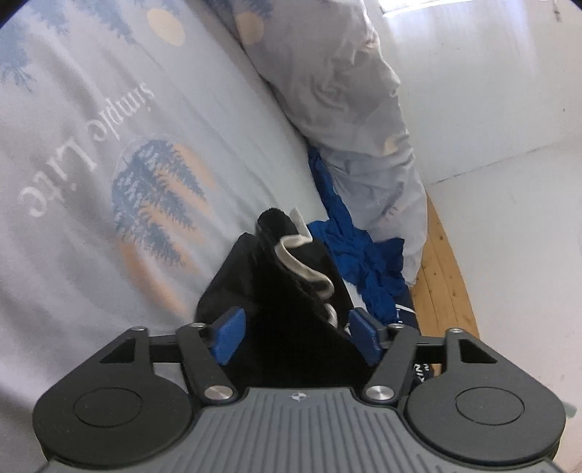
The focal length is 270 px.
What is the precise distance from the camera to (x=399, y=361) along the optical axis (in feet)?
0.240

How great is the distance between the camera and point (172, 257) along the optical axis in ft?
0.619

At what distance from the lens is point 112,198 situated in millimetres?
147

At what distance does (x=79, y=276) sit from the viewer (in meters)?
0.115

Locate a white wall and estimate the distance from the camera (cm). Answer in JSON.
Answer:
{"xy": [509, 109], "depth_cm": 110.5}

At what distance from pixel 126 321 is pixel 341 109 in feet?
2.207

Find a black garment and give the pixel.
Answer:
(283, 276)

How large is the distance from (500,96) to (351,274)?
1457 millimetres

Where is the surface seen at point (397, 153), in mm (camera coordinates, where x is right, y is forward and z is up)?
(339, 864, 341)

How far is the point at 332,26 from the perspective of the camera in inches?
17.69

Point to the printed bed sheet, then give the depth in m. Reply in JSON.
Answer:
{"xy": [109, 145], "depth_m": 0.149}

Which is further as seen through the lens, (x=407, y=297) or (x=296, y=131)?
(x=407, y=297)

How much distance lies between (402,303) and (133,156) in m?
1.048

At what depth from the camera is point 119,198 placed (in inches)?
5.98

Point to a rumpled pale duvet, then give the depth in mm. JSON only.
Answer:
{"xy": [349, 91], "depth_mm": 588}

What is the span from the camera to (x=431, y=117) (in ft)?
4.114

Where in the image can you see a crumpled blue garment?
[360, 251]

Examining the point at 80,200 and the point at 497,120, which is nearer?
the point at 80,200

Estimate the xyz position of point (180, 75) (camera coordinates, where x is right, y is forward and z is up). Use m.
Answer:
(-0.141, 0.250, 0.208)

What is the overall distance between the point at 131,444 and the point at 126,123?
216mm

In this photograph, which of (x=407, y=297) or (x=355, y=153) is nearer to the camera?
(x=355, y=153)

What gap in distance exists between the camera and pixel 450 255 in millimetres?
1271
